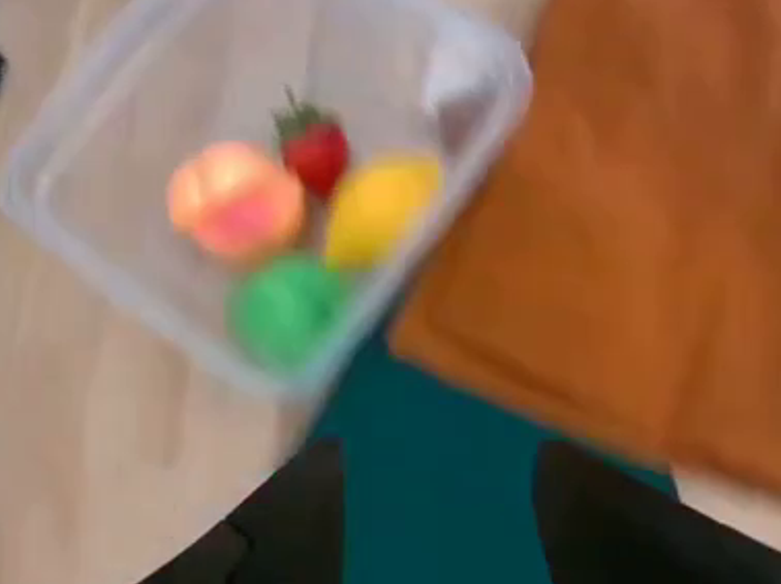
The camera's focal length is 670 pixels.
<question>Which one is less far from the gripper tips: the red toy strawberry near (315, 143) or the yellow fruit near (387, 190)?</question>
<answer>the yellow fruit</answer>
